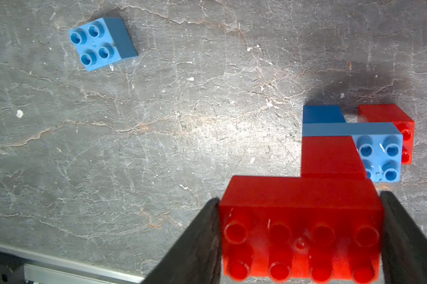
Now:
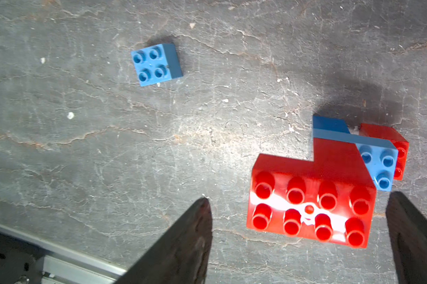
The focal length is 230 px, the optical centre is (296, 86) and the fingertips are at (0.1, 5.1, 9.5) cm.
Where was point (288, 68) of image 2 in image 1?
[258, 33]
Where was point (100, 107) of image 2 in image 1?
[51, 101]
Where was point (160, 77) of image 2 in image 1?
[106, 58]
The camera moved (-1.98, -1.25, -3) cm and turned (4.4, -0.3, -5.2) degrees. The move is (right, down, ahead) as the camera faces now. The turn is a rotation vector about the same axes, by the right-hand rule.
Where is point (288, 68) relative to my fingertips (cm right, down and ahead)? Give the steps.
Match in image 1: (258, 33)
Lens distortion: small
Corrected for the turn = (258, 33) rotated by (-4.4, 0.3, 5.2) degrees = (264, 48)
Shift in x = 264 − 288 = -24 px
Pixels from centre = 264 − 296 = -32 px
Depth = (focal length × move right − pixels from centre × move ahead) ÷ shift = (230 × (-1.98) − (-32) × (-3)) ÷ (-24) = (-455.4 − 96) ÷ (-24) = -551.4 ÷ (-24) = 23.0 cm
Right of the camera = (x − centre x) × depth ÷ focal length = (288 − 296) × 23.0 ÷ 230 = -0.8 cm
Down from the camera = (y − centre y) × depth ÷ focal length = (68 − 86) × 23.0 ÷ 230 = -1.8 cm
Offset = (right, down, depth) − fingertips = (-0.8, -1.8, 23.0) − (0.1, 5.1, 9.5) = (-0.9, -6.9, 13.5) cm
Would closing now pinch that exact spot? no
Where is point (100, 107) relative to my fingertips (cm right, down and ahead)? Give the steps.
Match in image 1: (51, 101)
Lens distortion: small
Corrected for the turn = (51, 101) rotated by (-4.4, 0.3, 5.2) degrees = (51, 96)
Shift in x = 51 − 100 = -49 px
Pixels from centre = 51 − 296 = -245 px
Depth = (focal length × move right − pixels from centre × move ahead) ÷ shift = (230 × (-1.98) − (-245) × (-3)) ÷ (-49) = (-455.4 − 735) ÷ (-49) = -1190.4 ÷ (-49) = 24.3 cm
Right of the camera = (x − centre x) × depth ÷ focal length = (100 − 296) × 24.3 ÷ 230 = -20.7 cm
Down from the camera = (y − centre y) × depth ÷ focal length = (107 − 86) × 24.3 ÷ 230 = 2.2 cm
Offset = (right, down, depth) − fingertips = (-20.7, 2.2, 24.3) − (0.1, 5.1, 9.5) = (-20.8, -2.9, 14.8) cm
Would closing now pinch that exact spot? no
